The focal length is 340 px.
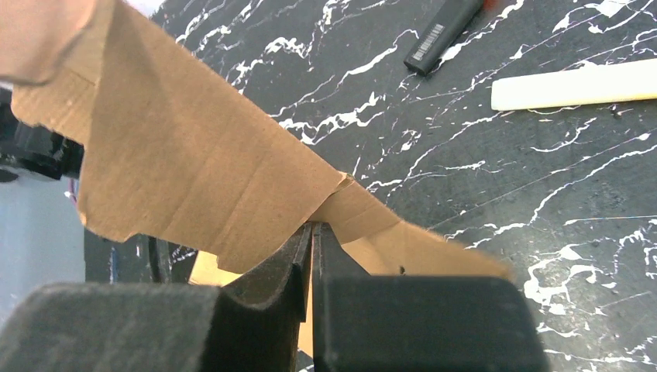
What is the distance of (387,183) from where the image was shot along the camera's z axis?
0.890 ft

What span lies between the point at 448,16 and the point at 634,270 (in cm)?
21.5

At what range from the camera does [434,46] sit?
268 millimetres

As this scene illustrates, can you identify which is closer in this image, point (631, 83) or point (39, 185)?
point (631, 83)

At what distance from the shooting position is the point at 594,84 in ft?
0.682

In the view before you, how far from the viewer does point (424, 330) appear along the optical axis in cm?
3.1

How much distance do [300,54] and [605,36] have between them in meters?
0.256

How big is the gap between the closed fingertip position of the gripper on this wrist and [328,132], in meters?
0.178

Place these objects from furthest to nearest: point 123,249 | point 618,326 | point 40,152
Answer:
1. point 123,249
2. point 40,152
3. point 618,326

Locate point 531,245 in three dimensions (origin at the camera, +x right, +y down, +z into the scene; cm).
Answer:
(12.9, 3.6, 21.3)

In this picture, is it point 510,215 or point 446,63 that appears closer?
point 510,215

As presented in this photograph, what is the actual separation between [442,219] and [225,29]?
0.371 m

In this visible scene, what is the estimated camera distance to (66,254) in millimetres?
475

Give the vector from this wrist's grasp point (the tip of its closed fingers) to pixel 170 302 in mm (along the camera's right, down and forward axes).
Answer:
(-8, -7, -117)

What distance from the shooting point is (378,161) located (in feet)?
0.919

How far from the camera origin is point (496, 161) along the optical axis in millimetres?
236

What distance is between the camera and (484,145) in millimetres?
243

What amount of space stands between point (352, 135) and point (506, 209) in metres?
0.137

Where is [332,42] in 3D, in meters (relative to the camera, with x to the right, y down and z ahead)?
(0.004, -0.149, 0.339)

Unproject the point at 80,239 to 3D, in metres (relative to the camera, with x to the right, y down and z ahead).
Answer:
(-0.349, 0.070, 0.468)

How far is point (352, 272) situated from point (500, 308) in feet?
0.185

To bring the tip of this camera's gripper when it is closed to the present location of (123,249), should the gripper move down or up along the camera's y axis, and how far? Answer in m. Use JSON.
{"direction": "down", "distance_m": 0.059}

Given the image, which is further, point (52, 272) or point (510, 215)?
point (52, 272)

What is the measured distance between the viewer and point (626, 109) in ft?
0.681

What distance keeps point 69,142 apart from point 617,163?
0.523m

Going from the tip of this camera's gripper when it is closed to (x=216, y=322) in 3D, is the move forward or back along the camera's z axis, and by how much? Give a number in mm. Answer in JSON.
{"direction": "back", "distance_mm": 109}

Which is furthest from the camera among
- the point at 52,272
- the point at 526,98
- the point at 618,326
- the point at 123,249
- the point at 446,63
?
the point at 52,272
